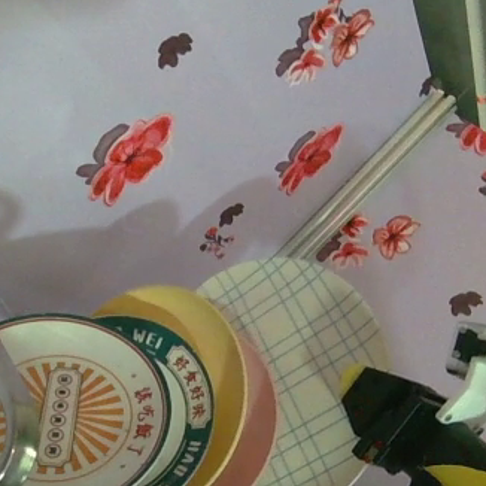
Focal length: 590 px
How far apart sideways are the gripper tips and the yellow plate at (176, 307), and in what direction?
right by 0.2 inches
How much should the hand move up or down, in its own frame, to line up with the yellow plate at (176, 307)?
down by 8.3 inches
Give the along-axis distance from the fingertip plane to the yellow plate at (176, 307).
14.8 inches
